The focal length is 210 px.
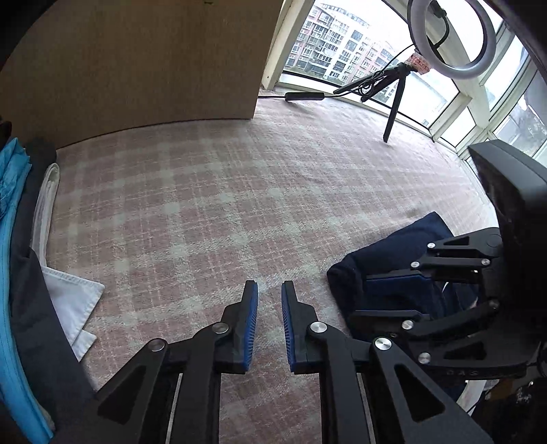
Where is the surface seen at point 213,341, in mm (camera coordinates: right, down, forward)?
(-22, 42, 69)

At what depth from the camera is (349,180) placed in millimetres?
237

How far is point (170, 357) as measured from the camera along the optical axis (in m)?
0.063

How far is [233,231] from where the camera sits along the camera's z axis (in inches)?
6.22

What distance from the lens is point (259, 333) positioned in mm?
128

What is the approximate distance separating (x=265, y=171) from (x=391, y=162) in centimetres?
25.9

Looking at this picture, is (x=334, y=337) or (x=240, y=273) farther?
(x=240, y=273)

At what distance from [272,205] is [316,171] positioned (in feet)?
0.253

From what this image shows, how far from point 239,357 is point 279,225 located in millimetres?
121

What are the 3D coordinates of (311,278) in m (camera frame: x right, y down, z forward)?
(0.032, 0.037, 0.159)

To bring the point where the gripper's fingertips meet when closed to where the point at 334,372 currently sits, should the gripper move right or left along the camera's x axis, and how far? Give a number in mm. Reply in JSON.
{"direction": "right", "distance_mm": 20}

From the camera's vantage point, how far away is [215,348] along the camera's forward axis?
67 millimetres

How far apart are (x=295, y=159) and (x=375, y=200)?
0.369 ft

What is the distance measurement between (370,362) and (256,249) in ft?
0.371

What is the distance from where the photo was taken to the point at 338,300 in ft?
0.521

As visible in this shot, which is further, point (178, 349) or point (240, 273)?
point (240, 273)

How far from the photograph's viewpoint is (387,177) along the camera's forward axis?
280mm

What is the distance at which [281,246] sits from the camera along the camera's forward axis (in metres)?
0.165

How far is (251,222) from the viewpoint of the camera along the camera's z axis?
167mm

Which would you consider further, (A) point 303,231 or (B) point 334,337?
(A) point 303,231

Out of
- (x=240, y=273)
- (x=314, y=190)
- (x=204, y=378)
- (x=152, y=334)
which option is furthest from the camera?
(x=314, y=190)

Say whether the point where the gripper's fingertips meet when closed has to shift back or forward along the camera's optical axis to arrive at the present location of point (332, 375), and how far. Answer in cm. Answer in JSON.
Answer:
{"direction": "back", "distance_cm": 7.8}

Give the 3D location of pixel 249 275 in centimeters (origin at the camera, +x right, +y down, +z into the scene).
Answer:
(-1.5, 3.1, 14.6)

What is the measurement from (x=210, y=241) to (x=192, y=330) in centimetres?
6.4

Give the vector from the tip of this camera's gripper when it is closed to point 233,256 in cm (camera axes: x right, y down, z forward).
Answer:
(-2.7, -1.6, 1.8)

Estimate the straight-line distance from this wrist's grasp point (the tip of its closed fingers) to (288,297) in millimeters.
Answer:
31

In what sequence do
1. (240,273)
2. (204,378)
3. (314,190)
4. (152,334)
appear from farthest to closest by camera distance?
(314,190) → (240,273) → (152,334) → (204,378)
